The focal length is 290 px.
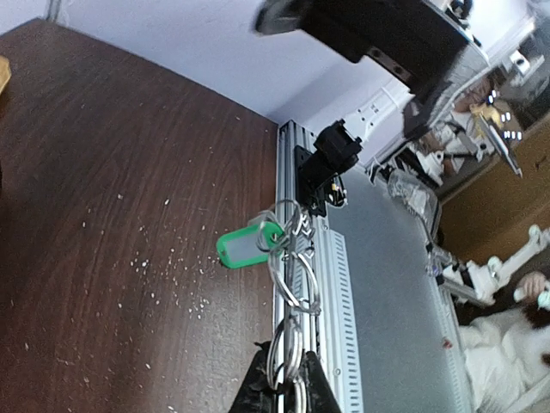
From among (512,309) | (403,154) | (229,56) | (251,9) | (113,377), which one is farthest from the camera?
(403,154)

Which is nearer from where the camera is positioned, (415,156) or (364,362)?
(364,362)

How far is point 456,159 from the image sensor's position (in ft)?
4.493

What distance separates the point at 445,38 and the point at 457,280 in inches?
36.58

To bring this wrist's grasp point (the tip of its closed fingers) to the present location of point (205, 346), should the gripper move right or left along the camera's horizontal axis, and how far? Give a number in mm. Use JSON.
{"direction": "left", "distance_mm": 91}

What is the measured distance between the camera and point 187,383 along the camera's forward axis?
265 millimetres

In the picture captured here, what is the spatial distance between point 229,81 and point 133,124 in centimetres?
31.7

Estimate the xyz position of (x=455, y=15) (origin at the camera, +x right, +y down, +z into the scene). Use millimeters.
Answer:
(160, -184, 191)

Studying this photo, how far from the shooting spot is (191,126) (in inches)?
20.09

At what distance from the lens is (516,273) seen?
0.751 m

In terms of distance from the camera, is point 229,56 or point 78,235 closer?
point 78,235

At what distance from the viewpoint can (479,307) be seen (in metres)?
0.861

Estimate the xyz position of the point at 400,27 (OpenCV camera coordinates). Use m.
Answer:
(0.075, -0.119, 0.147)

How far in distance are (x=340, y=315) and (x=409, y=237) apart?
43.6 centimetres

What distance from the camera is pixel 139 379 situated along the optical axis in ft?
0.781

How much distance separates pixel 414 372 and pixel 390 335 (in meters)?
0.099

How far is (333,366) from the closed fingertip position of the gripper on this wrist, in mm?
344

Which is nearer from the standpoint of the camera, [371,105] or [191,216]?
[191,216]

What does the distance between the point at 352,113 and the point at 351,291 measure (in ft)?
1.086

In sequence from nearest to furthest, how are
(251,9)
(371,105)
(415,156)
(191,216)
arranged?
(191,216) → (371,105) → (251,9) → (415,156)

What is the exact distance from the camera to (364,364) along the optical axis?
0.416 metres

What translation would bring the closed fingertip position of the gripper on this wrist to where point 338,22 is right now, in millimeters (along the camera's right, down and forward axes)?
(35, -178, 66)

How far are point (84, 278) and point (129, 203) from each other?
122 millimetres

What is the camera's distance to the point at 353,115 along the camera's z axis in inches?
20.15

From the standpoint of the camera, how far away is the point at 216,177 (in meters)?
0.472

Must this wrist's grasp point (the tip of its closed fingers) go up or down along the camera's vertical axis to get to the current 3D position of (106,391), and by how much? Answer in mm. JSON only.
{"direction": "down", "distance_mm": 120}

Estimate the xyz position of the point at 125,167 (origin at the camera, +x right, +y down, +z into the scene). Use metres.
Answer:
(-0.230, -0.069, 0.374)
